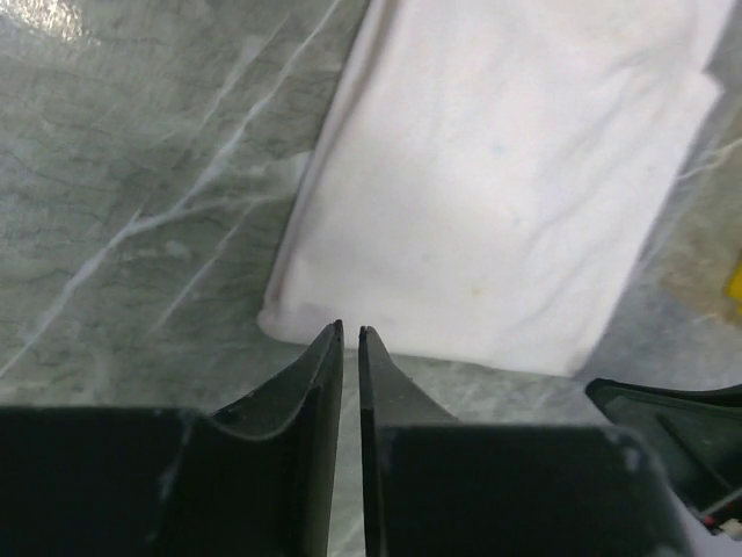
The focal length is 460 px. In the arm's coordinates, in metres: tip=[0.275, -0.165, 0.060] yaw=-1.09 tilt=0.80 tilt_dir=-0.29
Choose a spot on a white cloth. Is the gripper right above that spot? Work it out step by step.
White cloth: at (497, 185)
Where the gripper would land: (286, 290)
Error right in the image ≈ 0.102 m
Error up in the image ≈ 0.038 m
Image right, in the arm's axes = (cos(yaw), sin(yaw)) = (cos(-1.09), sin(-1.09)) = (0.462, -0.887)
Image up, in the arm's axes = (-sin(yaw), cos(yaw)) = (0.887, 0.462)
Move = error right × image right + error up × image up = 0.102 × (0.462, -0.887) + 0.038 × (0.887, 0.462) = (0.081, -0.073) m
New position = tip + move = (0.275, -0.165) + (0.081, -0.073) = (0.356, -0.238) m
Length of the move = √(0.081² + (-0.073)²) = 0.109 m
Lined up (within 0.02 m)? 0.109 ≥ 0.02, so no
